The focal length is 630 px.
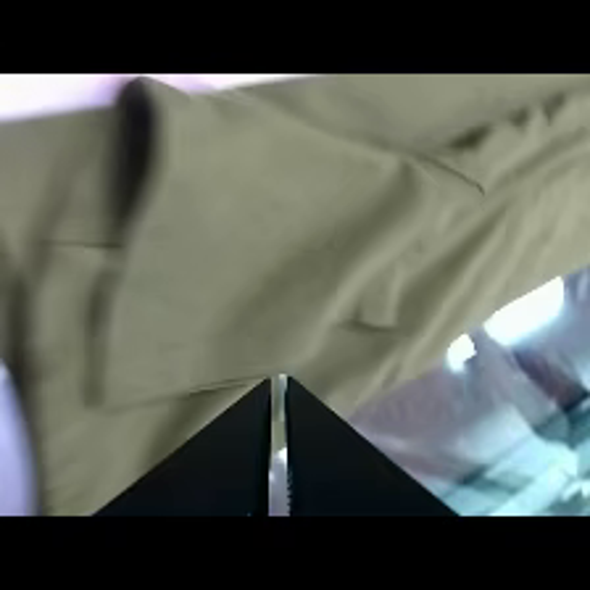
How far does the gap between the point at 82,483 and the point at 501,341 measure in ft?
1.005

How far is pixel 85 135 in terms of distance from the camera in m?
0.247

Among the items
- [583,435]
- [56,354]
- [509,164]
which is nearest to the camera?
[56,354]

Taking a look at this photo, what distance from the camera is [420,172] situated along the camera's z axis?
0.350 m

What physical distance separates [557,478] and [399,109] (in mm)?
407

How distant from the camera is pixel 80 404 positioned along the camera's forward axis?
11.28 inches

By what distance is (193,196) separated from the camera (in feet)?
0.915

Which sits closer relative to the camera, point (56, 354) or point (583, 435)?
point (56, 354)

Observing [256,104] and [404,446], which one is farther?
[404,446]

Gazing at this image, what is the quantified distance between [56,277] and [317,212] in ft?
0.433

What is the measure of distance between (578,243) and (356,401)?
0.726 ft

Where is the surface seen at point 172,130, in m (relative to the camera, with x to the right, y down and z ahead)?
(-0.043, -0.073, 0.264)

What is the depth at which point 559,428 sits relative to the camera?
0.557 metres

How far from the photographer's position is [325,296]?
0.342 meters

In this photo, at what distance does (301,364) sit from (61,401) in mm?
131

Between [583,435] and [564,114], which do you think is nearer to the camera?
[564,114]

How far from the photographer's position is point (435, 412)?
445 mm

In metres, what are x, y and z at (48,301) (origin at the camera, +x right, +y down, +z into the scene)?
(-0.094, -0.001, 0.261)

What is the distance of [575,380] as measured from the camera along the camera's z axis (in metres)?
0.544

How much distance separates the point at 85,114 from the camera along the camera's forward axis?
24.4 cm

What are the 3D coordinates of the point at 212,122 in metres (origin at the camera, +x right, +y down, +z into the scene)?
(-0.027, -0.079, 0.272)

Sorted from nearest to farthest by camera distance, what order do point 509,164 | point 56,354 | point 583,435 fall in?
1. point 56,354
2. point 509,164
3. point 583,435

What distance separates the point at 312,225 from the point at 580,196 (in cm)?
24.0
